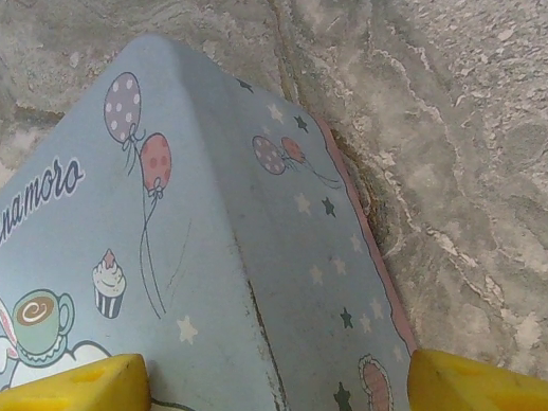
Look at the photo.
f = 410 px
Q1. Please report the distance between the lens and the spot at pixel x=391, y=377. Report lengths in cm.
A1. about 10.7 centimeters

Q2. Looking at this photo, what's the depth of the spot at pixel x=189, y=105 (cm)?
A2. about 9.1 centimeters

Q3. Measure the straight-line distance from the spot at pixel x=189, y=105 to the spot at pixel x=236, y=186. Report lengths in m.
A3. about 0.021 meters

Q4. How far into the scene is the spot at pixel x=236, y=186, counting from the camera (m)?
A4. about 0.090 meters

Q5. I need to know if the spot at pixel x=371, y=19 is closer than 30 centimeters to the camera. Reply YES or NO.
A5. YES

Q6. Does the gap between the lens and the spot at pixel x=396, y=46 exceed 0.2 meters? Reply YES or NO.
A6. NO

